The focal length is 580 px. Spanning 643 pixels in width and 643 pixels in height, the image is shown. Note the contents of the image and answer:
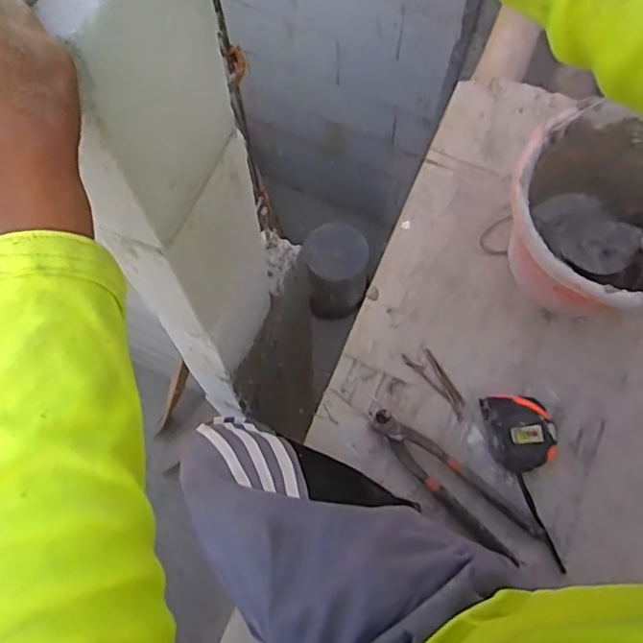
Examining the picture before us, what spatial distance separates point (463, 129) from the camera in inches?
31.87

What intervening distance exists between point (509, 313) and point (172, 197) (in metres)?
0.46

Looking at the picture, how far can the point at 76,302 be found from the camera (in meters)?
0.23

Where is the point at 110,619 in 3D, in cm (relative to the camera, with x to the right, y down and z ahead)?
(-7.6, 10.8, 20.9)

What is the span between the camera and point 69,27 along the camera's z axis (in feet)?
0.93

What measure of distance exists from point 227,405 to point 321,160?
181.3cm

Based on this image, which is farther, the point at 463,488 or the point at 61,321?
the point at 463,488

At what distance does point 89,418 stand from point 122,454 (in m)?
0.02

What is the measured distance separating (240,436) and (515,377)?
1.096 ft

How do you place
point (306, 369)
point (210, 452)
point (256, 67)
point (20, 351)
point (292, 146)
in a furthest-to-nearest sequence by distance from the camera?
point (292, 146) → point (256, 67) → point (306, 369) → point (210, 452) → point (20, 351)

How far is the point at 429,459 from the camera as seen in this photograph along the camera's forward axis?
65.9cm

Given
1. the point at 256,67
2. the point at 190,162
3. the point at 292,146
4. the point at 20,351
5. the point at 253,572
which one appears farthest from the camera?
the point at 292,146

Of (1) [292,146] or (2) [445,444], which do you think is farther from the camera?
(1) [292,146]

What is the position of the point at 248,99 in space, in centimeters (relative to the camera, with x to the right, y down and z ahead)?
(-31.5, -95.4, 247.2)

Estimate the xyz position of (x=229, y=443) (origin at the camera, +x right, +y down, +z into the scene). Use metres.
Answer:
(-0.097, 0.130, 0.610)

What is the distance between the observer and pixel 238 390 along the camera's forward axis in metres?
0.91

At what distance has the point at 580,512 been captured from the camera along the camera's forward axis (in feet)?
2.14

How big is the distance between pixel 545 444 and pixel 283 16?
5.757 ft

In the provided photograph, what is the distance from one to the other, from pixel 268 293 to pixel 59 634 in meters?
0.67

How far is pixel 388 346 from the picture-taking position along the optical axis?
27.70 inches

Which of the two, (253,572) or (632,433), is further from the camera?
(632,433)

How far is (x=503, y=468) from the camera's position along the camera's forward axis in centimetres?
65.8

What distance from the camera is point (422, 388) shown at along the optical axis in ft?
2.27
